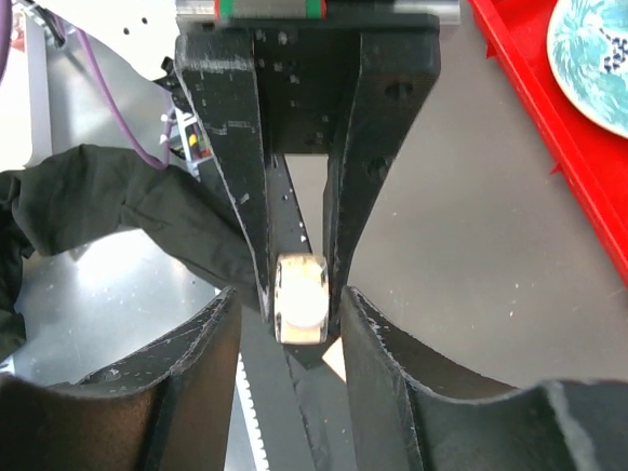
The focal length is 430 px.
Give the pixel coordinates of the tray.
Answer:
(561, 116)

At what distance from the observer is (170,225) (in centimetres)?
48.9

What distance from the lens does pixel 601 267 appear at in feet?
1.334

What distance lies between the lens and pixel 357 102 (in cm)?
12.2

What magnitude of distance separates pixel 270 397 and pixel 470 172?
330 mm

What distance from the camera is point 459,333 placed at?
43.2 centimetres

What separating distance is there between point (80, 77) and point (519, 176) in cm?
64.1

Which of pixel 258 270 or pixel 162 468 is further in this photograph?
pixel 258 270

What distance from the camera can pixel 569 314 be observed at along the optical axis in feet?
1.337

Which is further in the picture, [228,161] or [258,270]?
[258,270]

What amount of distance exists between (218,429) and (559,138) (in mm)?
371

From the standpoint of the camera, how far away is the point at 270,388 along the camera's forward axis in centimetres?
47.4

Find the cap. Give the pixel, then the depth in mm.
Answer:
(302, 296), 155 mm

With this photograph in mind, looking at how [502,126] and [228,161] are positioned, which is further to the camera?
[502,126]

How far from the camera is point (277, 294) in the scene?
0.523 ft

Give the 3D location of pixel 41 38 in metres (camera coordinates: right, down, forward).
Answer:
(-0.442, -0.321, 0.669)

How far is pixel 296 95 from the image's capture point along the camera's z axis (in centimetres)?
14.5

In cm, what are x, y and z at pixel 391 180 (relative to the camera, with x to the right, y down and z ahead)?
(8.7, -6.1, 47.9)

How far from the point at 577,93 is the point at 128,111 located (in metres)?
0.560
